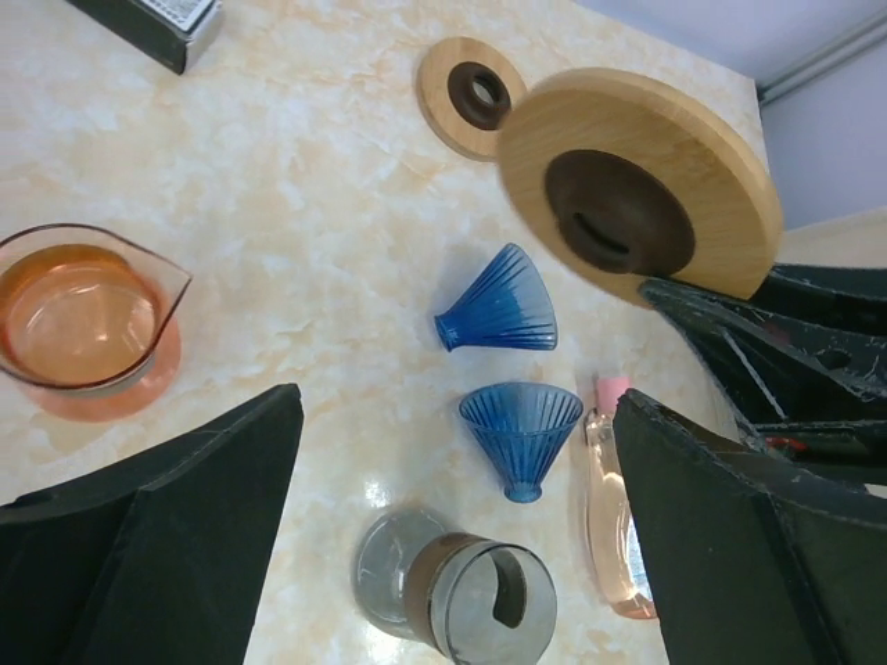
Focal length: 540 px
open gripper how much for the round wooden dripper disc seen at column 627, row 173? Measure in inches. approx. 4.3 inches
